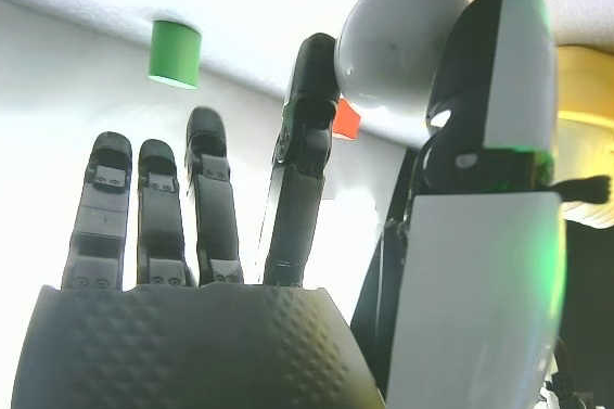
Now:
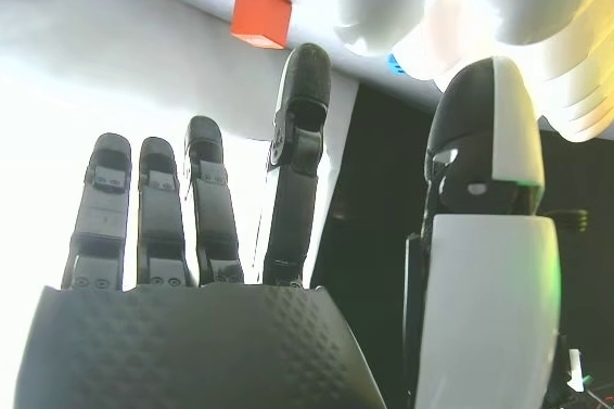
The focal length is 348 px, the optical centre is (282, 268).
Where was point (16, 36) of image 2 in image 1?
[153, 120]
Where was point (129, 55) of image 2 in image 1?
[230, 133]
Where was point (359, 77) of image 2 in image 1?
[407, 145]
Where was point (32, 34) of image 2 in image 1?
[164, 119]
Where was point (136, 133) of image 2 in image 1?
hidden
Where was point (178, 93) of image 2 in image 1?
[262, 162]
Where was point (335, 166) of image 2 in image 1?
[381, 221]
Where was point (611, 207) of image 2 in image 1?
out of view
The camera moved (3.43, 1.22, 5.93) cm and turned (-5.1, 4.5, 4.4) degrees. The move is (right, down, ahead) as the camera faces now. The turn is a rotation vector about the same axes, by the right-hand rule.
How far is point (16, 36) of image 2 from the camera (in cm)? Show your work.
Match in image 1: (153, 120)
Lens distortion: too large to triangulate
Depth by eye ≈ 22.7 cm
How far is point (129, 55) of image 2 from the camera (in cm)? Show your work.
Match in image 1: (230, 133)
Lens distortion: too large to triangulate
Depth by eye ≈ 28.4 cm
